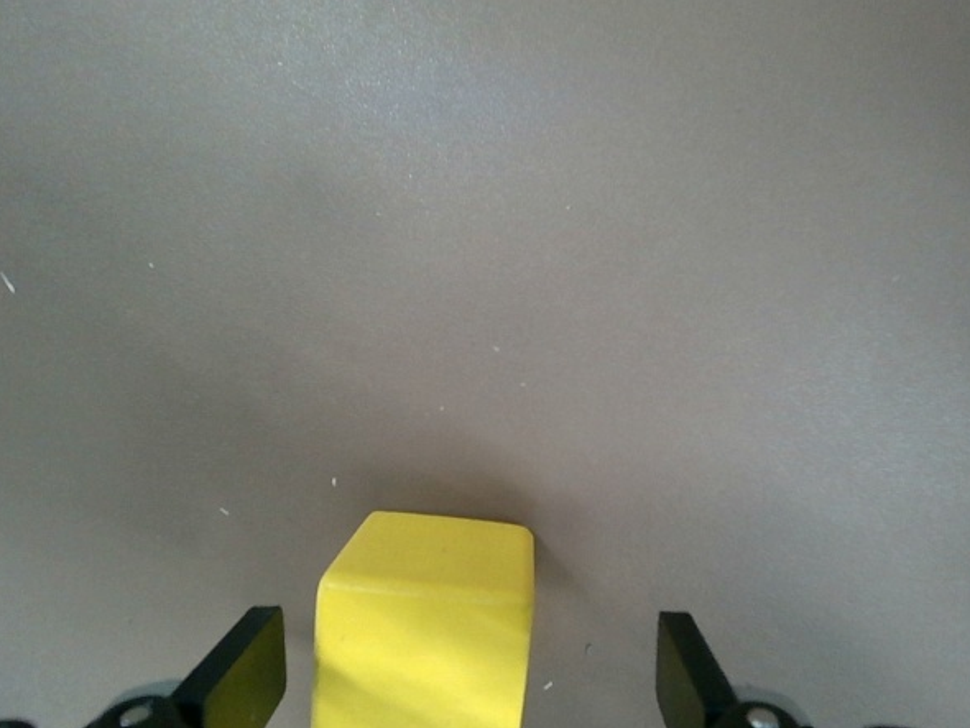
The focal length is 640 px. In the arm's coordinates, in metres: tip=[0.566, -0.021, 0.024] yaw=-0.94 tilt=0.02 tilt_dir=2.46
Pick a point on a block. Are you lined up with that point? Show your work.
Block: at (423, 648)
Spot straight below the gripper: (476, 626)
Error right in the image ~ -0.010 m
Error up in the image ~ 0.008 m (measured in the arm's xy plane; from this camera angle, the point appears below the landing spot)
Image right, in the arm's axes = (cos(yaw), sin(yaw)) = (cos(-0.94), sin(-0.94)) = (0.590, -0.808)
Image up, in the arm's axes = (-sin(yaw), cos(yaw)) = (0.808, 0.590)
Move = error right * image right + error up * image up = -0.010 * (0.590, -0.808) + 0.008 * (0.808, 0.590) = (0.001, 0.013) m
New position = tip + move = (0.566, -0.021) + (0.001, 0.013) = (0.567, -0.008) m
Length of the move = sqrt(0.001**2 + 0.013**2) = 0.013 m
Lined up (within 0.02 m)? 0.013 < 0.02, so yes
